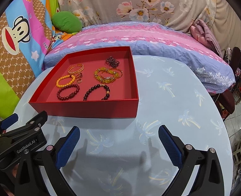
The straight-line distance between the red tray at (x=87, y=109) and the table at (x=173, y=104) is 17.1 cm.
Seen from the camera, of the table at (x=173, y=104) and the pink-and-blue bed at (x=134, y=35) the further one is the pink-and-blue bed.
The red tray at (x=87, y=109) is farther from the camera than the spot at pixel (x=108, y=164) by 3.2 cm.
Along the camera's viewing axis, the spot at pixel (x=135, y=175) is 10.8 cm out.
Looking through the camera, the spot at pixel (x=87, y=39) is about 46.5 cm away.
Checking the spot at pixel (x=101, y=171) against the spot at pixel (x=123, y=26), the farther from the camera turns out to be the spot at pixel (x=123, y=26).
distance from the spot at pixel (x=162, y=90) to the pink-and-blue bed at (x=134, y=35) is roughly 43.0 cm
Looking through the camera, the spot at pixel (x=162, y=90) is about 21.5 cm away.
